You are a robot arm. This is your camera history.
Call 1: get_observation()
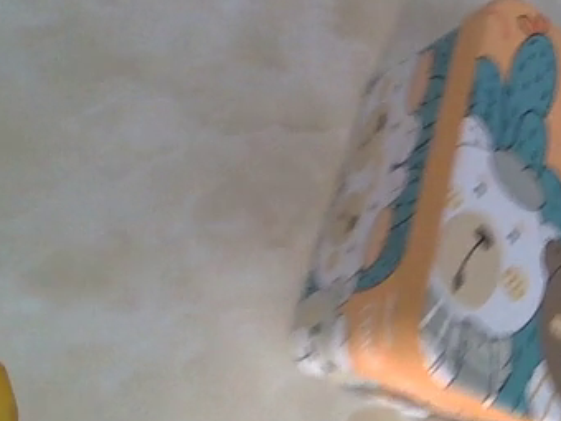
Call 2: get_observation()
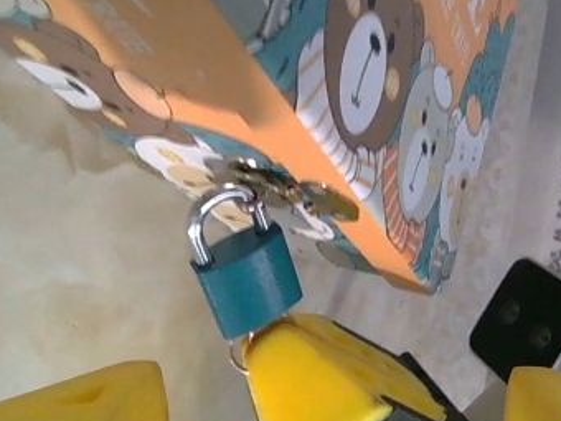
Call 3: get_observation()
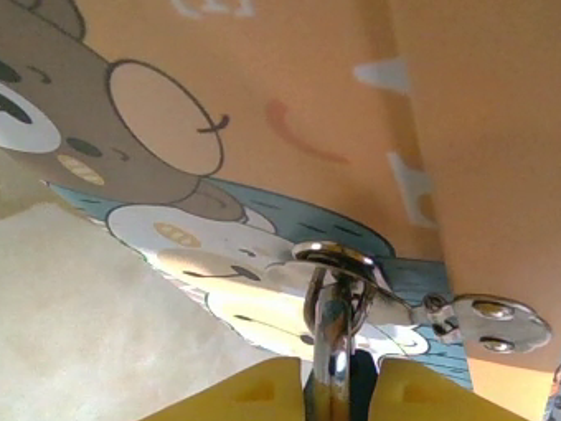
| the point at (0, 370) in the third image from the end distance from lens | 0.098 m |
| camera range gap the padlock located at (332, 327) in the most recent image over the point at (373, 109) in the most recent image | 0.028 m |
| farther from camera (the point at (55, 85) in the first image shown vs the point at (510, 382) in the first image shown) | the point at (55, 85) in the first image shown |
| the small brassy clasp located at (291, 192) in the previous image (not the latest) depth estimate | 0.156 m |
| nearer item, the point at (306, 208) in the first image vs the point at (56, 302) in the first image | the point at (56, 302) in the first image |
